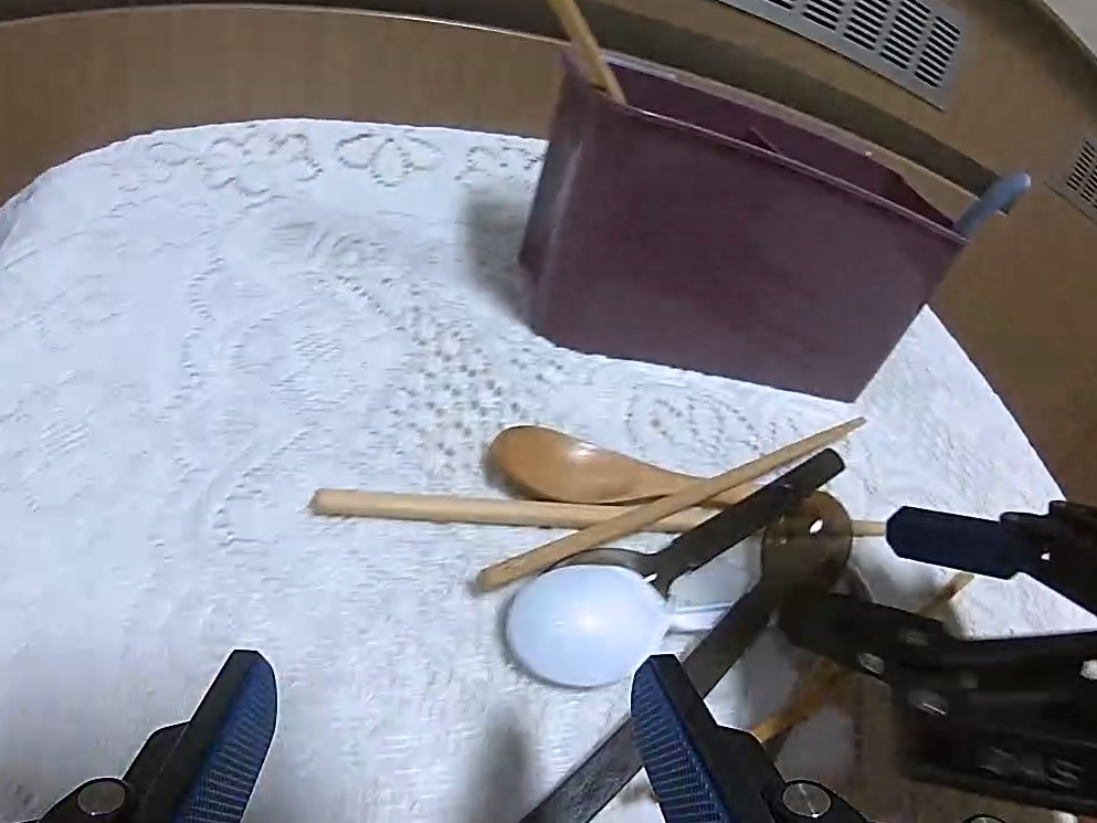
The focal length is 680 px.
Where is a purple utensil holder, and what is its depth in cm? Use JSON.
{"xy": [731, 255], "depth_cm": 23.4}
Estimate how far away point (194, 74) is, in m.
0.310
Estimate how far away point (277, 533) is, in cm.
18.9
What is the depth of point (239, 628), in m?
0.167
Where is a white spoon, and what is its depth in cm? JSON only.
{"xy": [584, 621], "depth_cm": 17.1}
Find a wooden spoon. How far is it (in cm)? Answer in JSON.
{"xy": [559, 461], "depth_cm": 21.8}
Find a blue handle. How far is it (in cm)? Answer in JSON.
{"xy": [994, 198], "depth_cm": 20.6}
